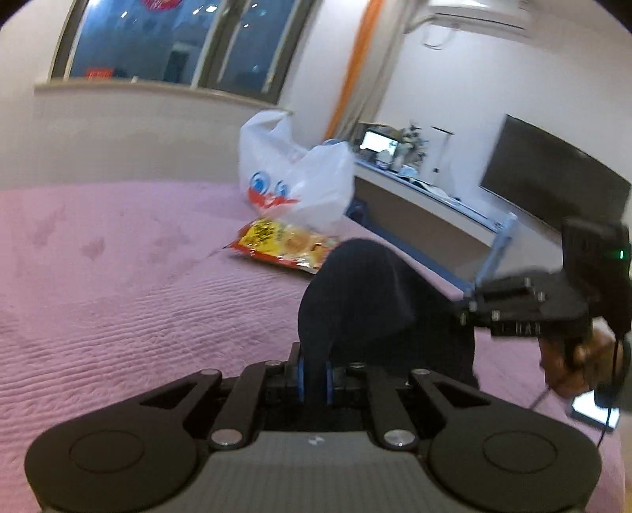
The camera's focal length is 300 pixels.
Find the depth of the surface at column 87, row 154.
Around 105.4cm.
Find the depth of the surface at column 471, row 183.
Around 171.4cm.
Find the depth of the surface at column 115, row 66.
Around 96.0cm.
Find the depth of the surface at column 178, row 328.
Around 38.0cm.
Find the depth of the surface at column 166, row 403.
Around 7.4cm.
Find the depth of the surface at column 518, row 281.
Around 21.7cm.
